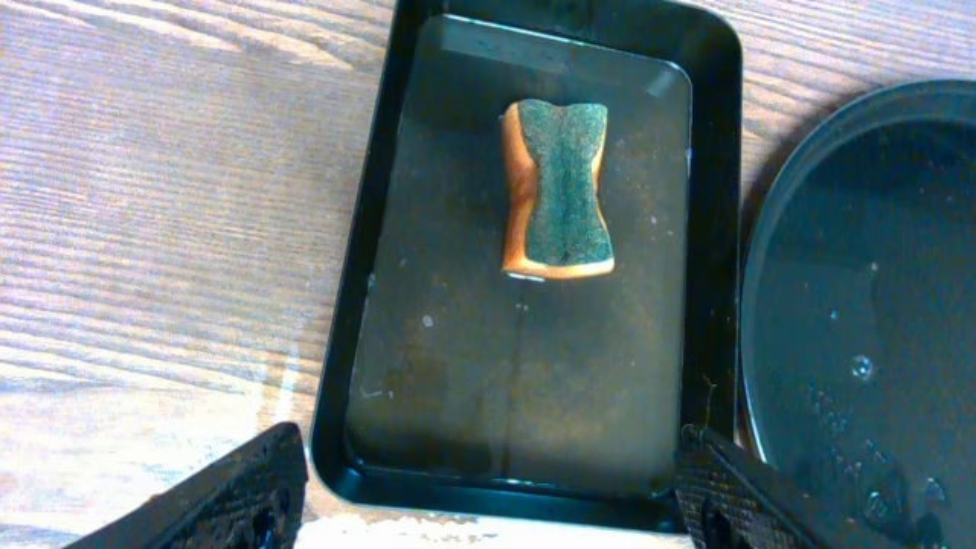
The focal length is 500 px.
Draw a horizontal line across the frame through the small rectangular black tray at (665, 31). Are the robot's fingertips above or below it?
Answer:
below
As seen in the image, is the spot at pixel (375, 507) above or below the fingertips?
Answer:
below
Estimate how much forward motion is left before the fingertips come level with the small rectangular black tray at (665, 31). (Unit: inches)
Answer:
9.7
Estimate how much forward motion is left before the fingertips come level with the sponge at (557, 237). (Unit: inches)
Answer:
6.2
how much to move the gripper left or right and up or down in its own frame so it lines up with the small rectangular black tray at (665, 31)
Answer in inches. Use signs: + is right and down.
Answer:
(+3.9, -2.9)
